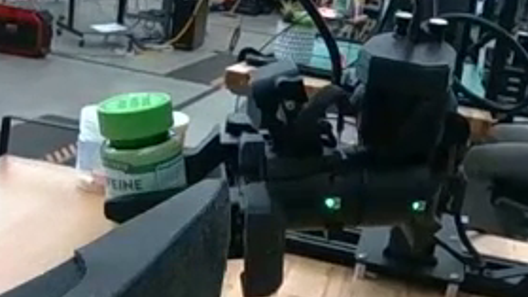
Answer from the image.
Operator: What's the camera's distance to the spot at pixel x=413, y=244 (metres)? Roughly is fine. Format: JSON
Robot: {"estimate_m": 0.73}
Operator: Give the depth of the spot at pixel x=131, y=39 relative to the camera. Use metres. Roughly is fine. Format: JSON
Robot: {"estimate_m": 5.74}
Operator: depth of the spot at pixel x=297, y=290
Use metres. Roughly is fine. Format: JSON
Robot: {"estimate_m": 0.70}
Operator: What's the distance to the spot at pixel x=380, y=196 from the camera position (metres)? Roughly is fine. Format: JSON
Robot: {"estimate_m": 0.37}
Operator: need distance the spot at pixel x=380, y=196 to the spot at pixel x=131, y=39
Use metres. Roughly is fine. Format: JSON
Robot: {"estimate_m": 5.61}
Operator: how far apart the spot at pixel x=19, y=244 and the spot at pixel x=120, y=10
Use metres. Roughly is fine. Format: JSON
Robot: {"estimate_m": 5.69}
Operator: In this photo, does the spot at pixel x=33, y=40 lie less than 4 meters from the point the shot was taken from? Format: JSON
Robot: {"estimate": false}
